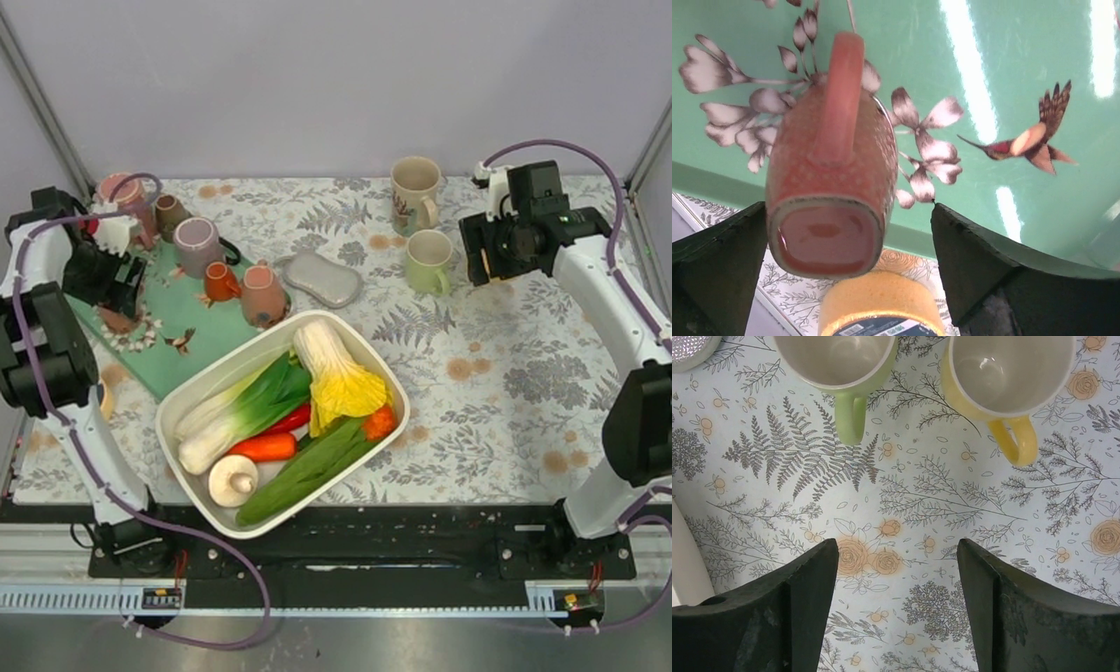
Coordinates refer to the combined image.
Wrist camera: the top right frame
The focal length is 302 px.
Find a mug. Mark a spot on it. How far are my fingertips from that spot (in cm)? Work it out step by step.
Where the fingertips would meet: pixel (848, 209), depth ≈ 14.9 cm
Mug: pixel (831, 168), depth ≈ 10.9 cm
Forward = object depth - fingertip depth = 10.9 - 14.9 = -4.0 cm
Right of the fingertips ≈ -0.6 cm
Down from the fingertips ≈ -2.0 cm
Total distance = sqrt(forward^2 + right^2 + down^2) = sqrt((-4.0)^2 + (-0.6)^2 + (-2.0)^2) = 4.5 cm
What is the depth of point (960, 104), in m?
0.176
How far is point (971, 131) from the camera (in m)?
0.185
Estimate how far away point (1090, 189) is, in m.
0.209
